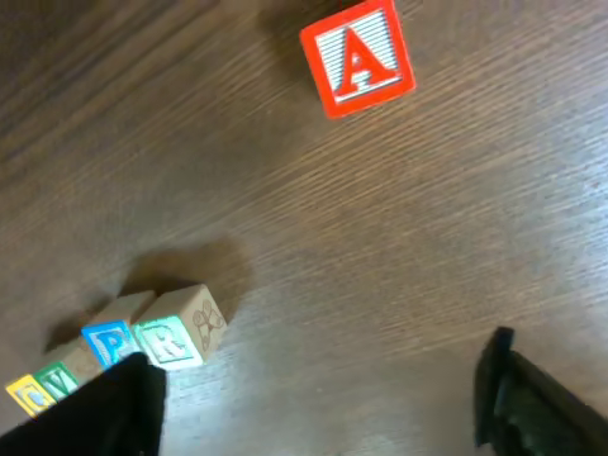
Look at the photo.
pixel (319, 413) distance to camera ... 0.239 metres.
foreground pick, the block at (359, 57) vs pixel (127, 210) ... The block at (359, 57).
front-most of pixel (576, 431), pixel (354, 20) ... Pixel (576, 431).
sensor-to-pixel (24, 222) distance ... 0.232 metres.
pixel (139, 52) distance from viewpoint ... 0.179 metres.
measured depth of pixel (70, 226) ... 0.225 metres.
